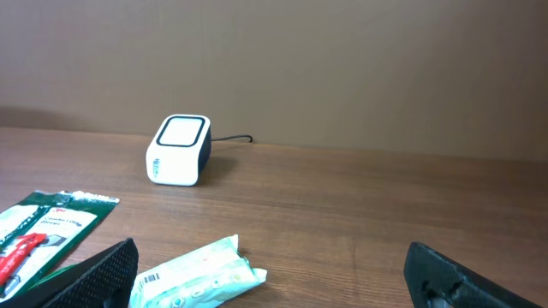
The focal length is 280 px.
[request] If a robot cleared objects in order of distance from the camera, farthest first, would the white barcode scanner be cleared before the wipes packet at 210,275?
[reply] Yes
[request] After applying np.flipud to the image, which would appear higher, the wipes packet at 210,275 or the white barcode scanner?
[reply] The wipes packet
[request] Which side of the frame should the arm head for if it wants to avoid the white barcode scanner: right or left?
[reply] Right
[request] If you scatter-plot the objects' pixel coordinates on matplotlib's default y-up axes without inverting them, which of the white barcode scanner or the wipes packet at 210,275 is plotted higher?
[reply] The wipes packet
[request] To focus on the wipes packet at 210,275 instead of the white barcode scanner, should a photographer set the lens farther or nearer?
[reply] Nearer
